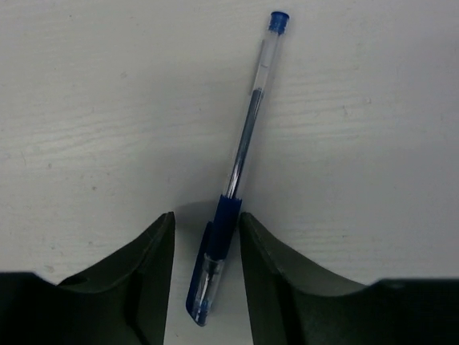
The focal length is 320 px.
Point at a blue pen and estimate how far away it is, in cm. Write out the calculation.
Position in the image: (217, 236)
Edge pixels: (193, 319), (284, 13)
Size in pixels = √((284 - 193)² + (319 - 13)²) = 319 px
Physical size ≈ 14.8 cm
Distance from the camera = focal length · physical size / size in pixels = 320 · 14.8 / 319 = 14.8 cm
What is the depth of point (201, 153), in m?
0.149
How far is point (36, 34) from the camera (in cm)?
14.9
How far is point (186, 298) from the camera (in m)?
0.159
